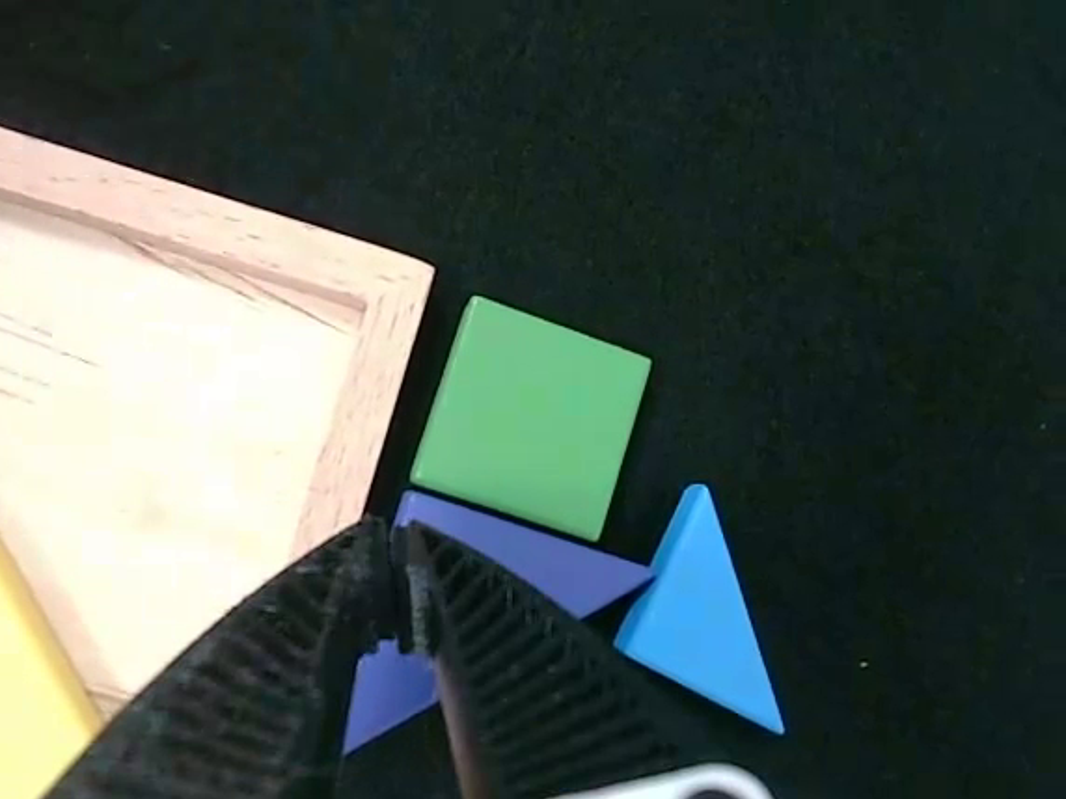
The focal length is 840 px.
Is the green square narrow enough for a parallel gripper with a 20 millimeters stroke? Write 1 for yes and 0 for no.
0

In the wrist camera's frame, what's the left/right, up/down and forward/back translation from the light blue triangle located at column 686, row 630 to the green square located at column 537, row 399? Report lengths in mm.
Left 27 millimeters / up 42 millimeters / back 2 millimeters

